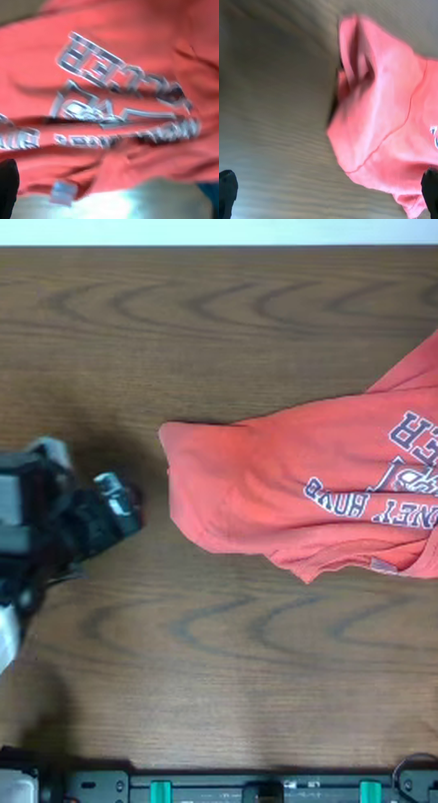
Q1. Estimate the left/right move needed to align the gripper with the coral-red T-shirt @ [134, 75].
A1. 1.0 centimeters right

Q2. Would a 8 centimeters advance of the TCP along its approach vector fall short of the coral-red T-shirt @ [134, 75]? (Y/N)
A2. Y

